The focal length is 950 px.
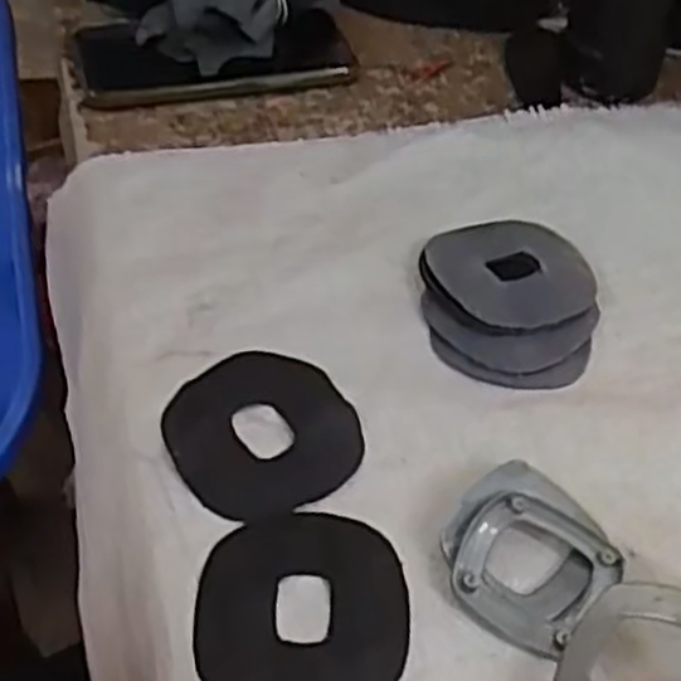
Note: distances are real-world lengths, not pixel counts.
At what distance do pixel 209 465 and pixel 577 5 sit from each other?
0.402 m

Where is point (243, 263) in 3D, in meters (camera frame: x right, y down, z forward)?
(-0.047, -0.037, 0.475)

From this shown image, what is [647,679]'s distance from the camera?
1.110ft

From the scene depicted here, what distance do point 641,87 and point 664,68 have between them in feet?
0.079

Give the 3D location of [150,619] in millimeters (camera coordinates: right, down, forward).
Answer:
(-72, 106, 364)

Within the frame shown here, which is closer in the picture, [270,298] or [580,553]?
[580,553]

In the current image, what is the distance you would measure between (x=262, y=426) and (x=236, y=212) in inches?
5.52

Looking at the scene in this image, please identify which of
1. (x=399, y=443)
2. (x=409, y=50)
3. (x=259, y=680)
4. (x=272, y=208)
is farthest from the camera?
(x=409, y=50)

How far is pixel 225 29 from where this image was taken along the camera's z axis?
0.577m

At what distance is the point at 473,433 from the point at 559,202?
17.6 centimetres

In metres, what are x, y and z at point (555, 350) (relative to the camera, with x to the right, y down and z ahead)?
(0.103, 0.005, 0.446)

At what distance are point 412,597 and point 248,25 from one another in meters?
0.372

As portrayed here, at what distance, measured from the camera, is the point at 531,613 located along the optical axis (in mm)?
353

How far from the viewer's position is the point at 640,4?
581 mm

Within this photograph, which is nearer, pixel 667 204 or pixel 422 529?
pixel 422 529

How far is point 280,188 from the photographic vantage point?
1.690ft

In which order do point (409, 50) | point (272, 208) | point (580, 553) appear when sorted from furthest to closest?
point (409, 50), point (272, 208), point (580, 553)

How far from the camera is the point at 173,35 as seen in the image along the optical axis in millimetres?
581

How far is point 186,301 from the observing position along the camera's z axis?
458mm

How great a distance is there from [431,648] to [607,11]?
424 mm

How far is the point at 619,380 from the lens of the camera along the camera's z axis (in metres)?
0.438

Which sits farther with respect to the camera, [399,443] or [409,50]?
[409,50]

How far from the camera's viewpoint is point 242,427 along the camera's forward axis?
406 millimetres
